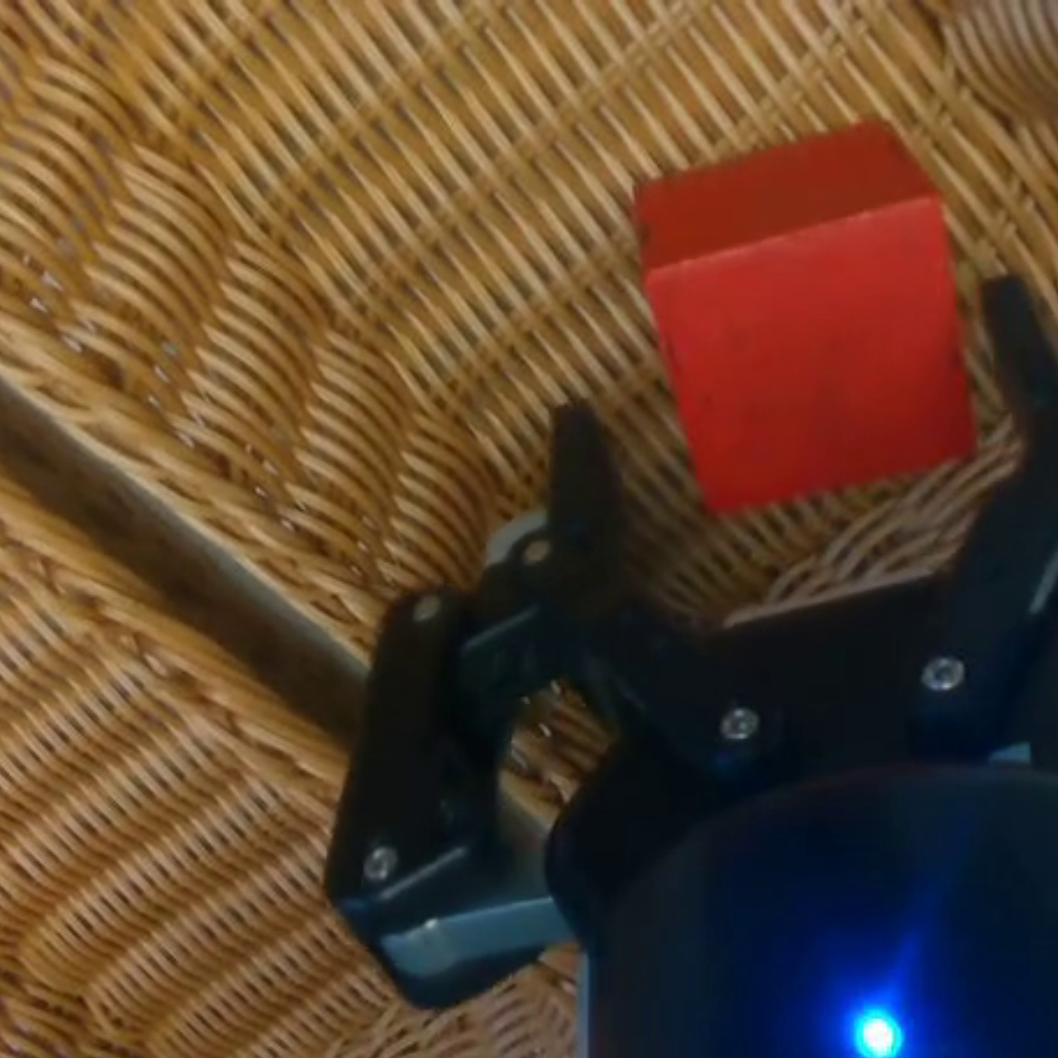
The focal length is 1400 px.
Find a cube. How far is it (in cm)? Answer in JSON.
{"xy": [809, 316], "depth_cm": 23.5}
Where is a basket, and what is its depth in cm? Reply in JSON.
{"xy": [163, 276], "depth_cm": 26.6}
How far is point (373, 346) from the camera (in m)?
0.300
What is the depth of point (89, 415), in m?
0.249
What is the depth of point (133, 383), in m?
0.256
